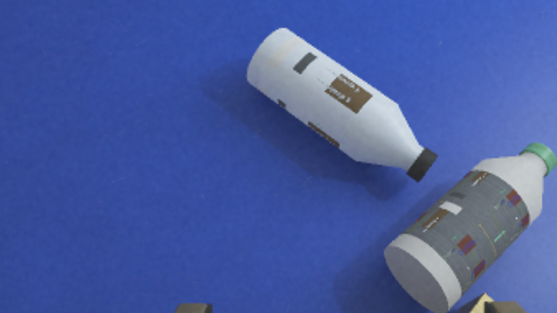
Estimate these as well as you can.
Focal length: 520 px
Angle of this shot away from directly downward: 27°
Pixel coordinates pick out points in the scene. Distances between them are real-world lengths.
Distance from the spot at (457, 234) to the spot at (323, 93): 0.16 m
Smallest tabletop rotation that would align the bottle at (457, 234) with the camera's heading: 45°
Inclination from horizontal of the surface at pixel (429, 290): 90°
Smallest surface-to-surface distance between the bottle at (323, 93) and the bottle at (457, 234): 0.02 m
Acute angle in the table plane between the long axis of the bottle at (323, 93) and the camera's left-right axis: 40°
